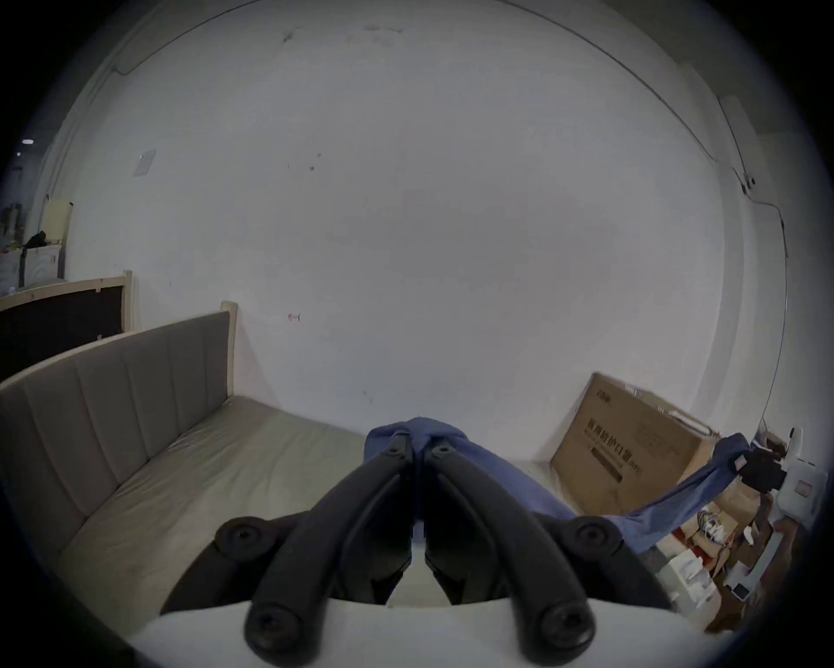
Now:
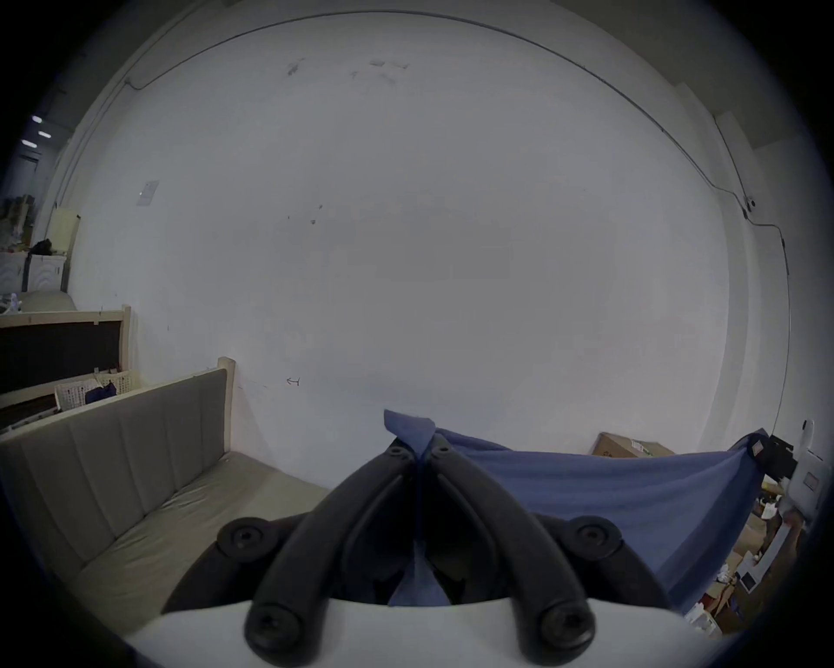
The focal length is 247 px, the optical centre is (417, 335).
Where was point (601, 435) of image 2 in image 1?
[594, 374]
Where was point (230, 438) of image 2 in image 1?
[233, 381]
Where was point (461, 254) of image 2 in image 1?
[453, 191]
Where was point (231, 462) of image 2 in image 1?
[234, 405]
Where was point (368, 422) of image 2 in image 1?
[366, 352]
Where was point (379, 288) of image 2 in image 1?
[376, 223]
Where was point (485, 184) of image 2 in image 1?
[475, 130]
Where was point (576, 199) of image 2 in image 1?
[565, 147]
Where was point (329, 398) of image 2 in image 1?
[328, 330]
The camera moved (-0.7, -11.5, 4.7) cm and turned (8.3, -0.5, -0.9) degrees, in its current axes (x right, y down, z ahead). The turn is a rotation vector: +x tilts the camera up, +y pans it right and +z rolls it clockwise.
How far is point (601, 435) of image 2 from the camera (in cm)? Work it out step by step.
In image 1: (594, 374)
Lens distortion: too large to triangulate
Depth ≈ 81.8 cm
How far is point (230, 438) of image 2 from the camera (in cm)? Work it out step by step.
In image 1: (233, 381)
Lens distortion: too large to triangulate
Depth ≈ 77.5 cm
